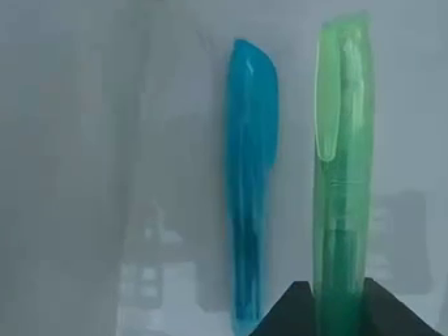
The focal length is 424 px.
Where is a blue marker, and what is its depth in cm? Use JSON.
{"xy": [251, 184], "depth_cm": 12.8}
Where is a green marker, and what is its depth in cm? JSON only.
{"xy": [339, 184], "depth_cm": 8.7}
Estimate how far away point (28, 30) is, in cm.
11.2
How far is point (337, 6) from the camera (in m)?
0.125
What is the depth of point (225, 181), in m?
0.131
